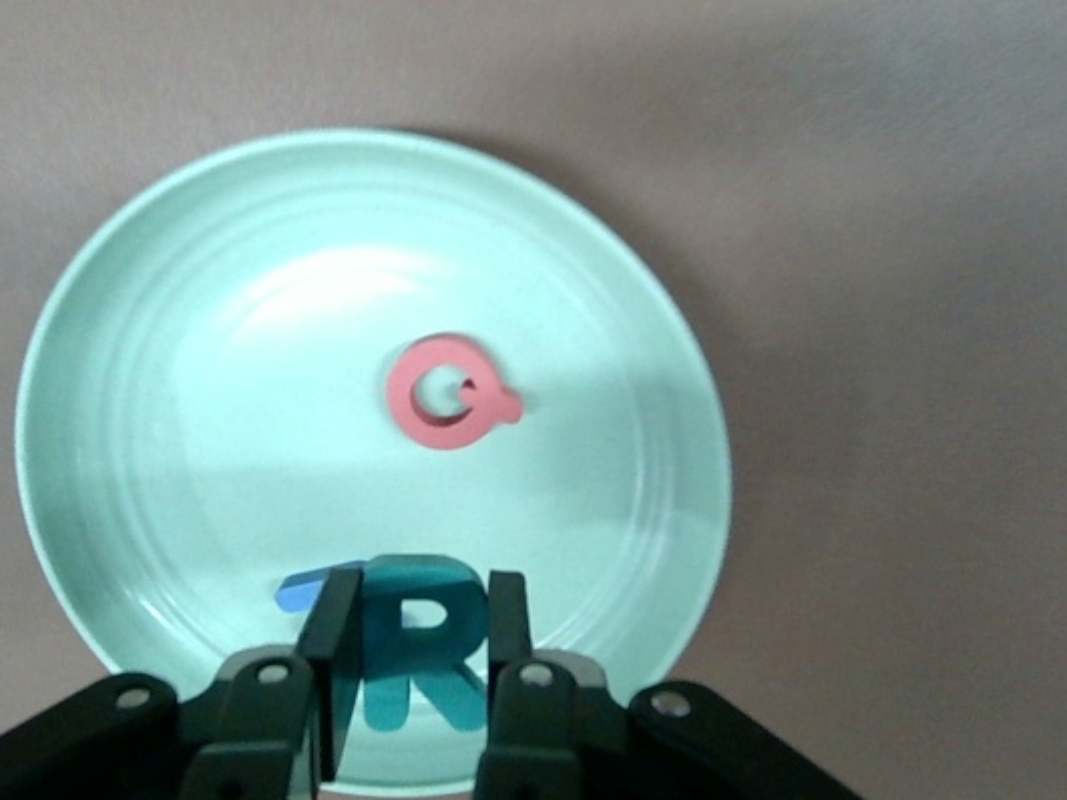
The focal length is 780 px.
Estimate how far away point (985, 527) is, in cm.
23.2
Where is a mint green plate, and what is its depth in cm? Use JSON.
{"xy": [214, 451], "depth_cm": 24.0}
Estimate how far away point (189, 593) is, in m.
0.250
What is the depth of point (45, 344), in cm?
21.3
